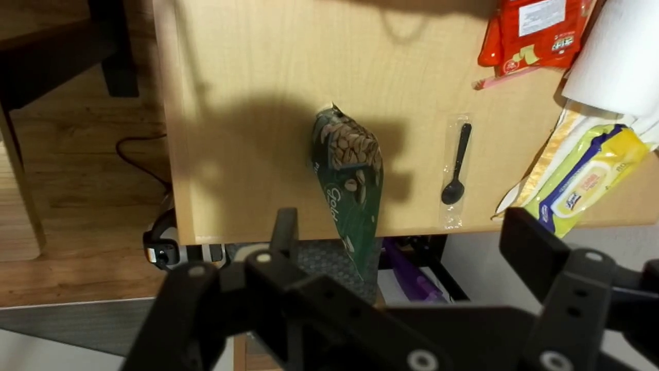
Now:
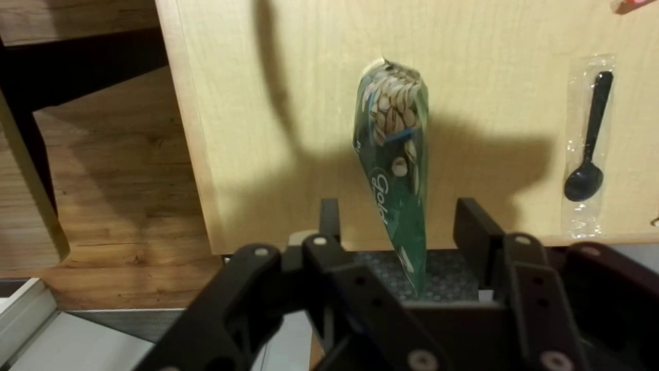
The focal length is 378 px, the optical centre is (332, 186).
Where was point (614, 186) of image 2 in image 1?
[470, 195]
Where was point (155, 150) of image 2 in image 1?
[65, 139]
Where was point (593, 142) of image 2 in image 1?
[459, 167]
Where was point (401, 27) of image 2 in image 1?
[345, 84]
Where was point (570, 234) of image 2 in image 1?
[443, 226]
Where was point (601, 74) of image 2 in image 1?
[465, 125]
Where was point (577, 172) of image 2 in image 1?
[450, 185]
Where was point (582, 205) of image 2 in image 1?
[451, 207]
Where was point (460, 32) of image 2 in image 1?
[382, 91]
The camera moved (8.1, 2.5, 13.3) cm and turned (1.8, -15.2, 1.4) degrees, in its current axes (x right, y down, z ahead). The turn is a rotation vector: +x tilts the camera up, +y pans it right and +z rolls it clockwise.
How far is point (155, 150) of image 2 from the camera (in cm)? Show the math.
Same point in image 1: (65, 139)
Lens distortion: small
With the camera's turn undone = (65, 139) rotated by (-1.8, 15.2, -1.4) degrees = (194, 161)
Shift in x = 194 − 155 = 39 px
Pixels from centre = 194 − 332 = -138 px
Depth = (focal length × move right − pixels from centre × move ahead) / shift = (378 × 8.1 − (-138) × 13.3) / 39 = (3061.8 − (-1835.4)) / 39 = 4897.2 / 39 = 125.6 cm
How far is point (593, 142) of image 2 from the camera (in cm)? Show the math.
Same point in image 1: (459, 167)
Lens distortion: small
With the camera's turn undone = (459, 167) rotated by (-1.8, 15.2, -1.4) degrees = (584, 172)
Shift in y = 172 − 142 = 30 px
Pixels from centre = 172 − 186 = -14 px
Depth = (focal length × move down − pixels from centre × move ahead) / shift = (378 × 2.5 − (-14) × 13.3) / 30 = (945 − (-186.2)) / 30 = 1131.2 / 30 = 37.7 cm
